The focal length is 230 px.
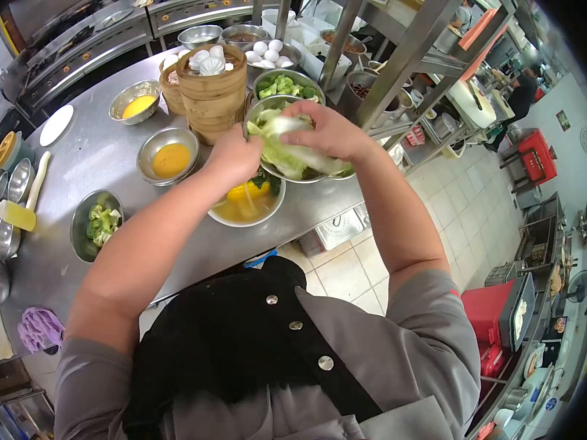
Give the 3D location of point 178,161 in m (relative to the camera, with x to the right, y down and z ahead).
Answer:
(-0.278, -0.146, 0.487)

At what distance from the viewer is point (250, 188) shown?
44.2 cm

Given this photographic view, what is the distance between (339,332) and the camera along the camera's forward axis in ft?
0.686

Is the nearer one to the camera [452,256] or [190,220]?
[190,220]

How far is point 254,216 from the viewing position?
1.428ft

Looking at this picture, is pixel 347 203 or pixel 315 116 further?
pixel 347 203

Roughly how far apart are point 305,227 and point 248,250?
143 millimetres

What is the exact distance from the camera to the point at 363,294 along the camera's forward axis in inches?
50.85

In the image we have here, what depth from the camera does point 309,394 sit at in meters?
0.143

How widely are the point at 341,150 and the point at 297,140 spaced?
6.6cm

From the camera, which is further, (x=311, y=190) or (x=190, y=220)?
(x=311, y=190)

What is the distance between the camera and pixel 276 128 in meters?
0.332

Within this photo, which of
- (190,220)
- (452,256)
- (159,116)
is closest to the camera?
(190,220)

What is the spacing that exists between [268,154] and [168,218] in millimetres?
218

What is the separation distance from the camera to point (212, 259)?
0.480m

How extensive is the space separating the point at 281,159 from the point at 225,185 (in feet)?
0.469

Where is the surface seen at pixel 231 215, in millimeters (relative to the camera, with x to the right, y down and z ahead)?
(-119, -8, 426)

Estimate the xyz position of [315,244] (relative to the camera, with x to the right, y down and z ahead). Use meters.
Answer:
(0.123, 0.134, 1.236)

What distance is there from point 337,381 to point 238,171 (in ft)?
0.869

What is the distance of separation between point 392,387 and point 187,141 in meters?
0.574

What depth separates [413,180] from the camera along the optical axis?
1640 mm

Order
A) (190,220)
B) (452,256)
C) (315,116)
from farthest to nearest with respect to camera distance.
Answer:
(452,256) > (315,116) > (190,220)

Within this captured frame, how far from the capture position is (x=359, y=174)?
1.080ft
